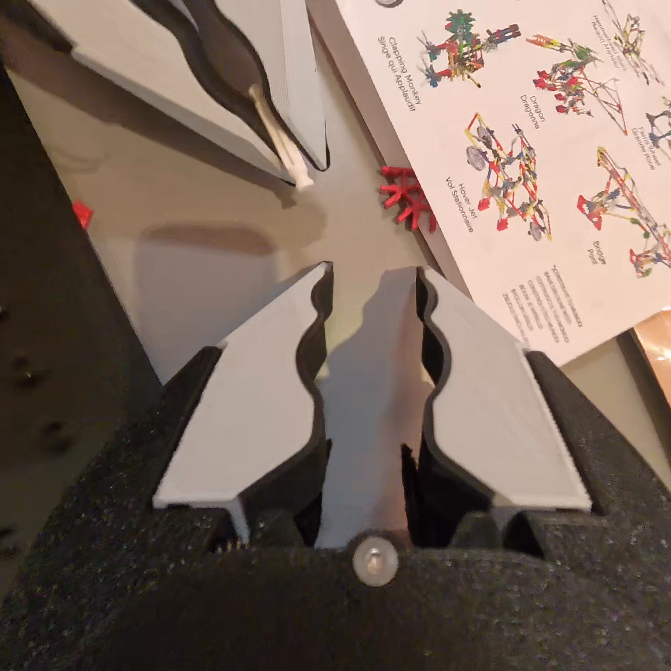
Q: Who is nearer to the camera, point x=527, y=523 or point x=653, y=187? Reply in plain English.
A: I'd say point x=527, y=523.
Q: Of point x=177, y=486 and point x=642, y=341, which lies nearer to the camera? Reply in plain English.
A: Looks like point x=177, y=486.
Q: Tell me the distance from the camera to point x=421, y=336. Answer in centimetres. Reply in plain English.
A: Around 15.7 centimetres.
Q: Which one is farther, camera-wise: point x=460, y=467 or point x=421, y=398? Reply in plain English.
A: Point x=421, y=398 is the farther one.
